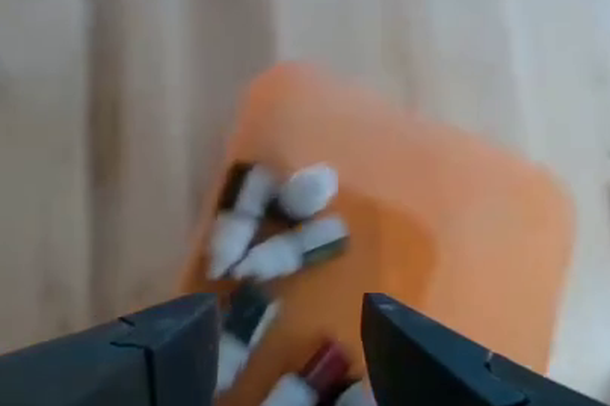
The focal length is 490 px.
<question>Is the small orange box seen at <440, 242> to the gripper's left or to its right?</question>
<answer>right</answer>
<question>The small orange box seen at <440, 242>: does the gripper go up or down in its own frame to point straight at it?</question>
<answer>down</answer>
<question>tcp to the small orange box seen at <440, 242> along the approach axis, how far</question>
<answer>4.7 in</answer>
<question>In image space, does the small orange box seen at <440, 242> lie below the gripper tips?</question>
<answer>no</answer>
